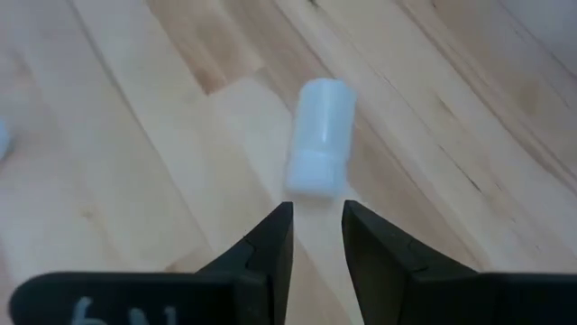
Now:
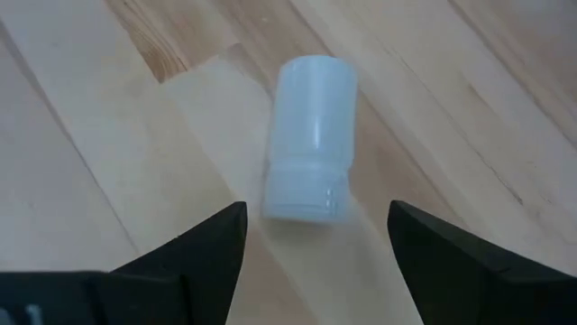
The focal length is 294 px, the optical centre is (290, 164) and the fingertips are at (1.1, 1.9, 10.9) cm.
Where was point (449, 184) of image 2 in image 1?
[423, 176]
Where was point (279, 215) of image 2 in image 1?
[297, 189]
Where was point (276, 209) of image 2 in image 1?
[295, 186]
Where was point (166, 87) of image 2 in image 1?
[211, 98]
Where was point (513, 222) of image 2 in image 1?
[472, 205]
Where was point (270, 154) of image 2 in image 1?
[292, 149]
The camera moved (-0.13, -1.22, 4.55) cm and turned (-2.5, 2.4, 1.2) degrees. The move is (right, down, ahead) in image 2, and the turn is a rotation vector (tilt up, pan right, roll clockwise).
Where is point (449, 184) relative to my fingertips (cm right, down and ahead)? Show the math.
In image 1: (423, 176)
Lens distortion: small
Corrected for the turn = (423, 176) rotated by (2.5, -2.4, -1.2) degrees = (408, 160)
Shift in x = 408 - 449 = -41 px
Pixels from centre = 408 - 290 = 118 px
Depth = (focal length · move right - pixels from centre · move ahead) / shift = (294 · (-0.13) - 118 · 4.55) / (-41) = (-38.22 - 536.9) / (-41) = -575.12 / (-41) = 14.0 cm
Right of the camera = (x - centre x) · depth / focal length = (449 - 290) · 14.0 / 294 = 7.6 cm
Down from the camera = (y - centre y) · depth / focal length = (184 - 164) · 14.0 / 294 = 1.0 cm
Offset = (right, down, depth) - fingertips = (7.6, 1.0, 14.0) - (1.1, 1.9, 10.9) = (6.5, -0.9, 3.1) cm
Would closing now pinch that exact spot? no
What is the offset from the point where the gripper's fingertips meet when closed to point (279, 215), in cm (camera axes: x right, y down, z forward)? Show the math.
In image 1: (297, 189)
Lens distortion: small
Corrected for the turn = (297, 189) rotated by (2.5, -2.4, -1.2) degrees = (285, 176)
Shift in y = 176 - 215 = -39 px
Pixels from centre = 176 - 164 = 12 px
Depth = (focal length · move down - pixels from centre · move ahead) / shift = (294 · (-1.22) - 12 · 4.55) / (-39) = (-358.68 - 54.6) / (-39) = -413.28 / (-39) = 10.6 cm
Right of the camera = (x - centre x) · depth / focal length = (279 - 290) · 10.6 / 294 = -0.4 cm
Down from the camera = (y - centre y) · depth / focal length = (215 - 164) · 10.6 / 294 = 1.8 cm
Offset = (right, down, depth) - fingertips = (-0.4, 1.8, 10.6) - (1.1, 1.9, 10.9) = (-1.5, -0.1, -0.3) cm
Would closing now pinch that exact spot? yes
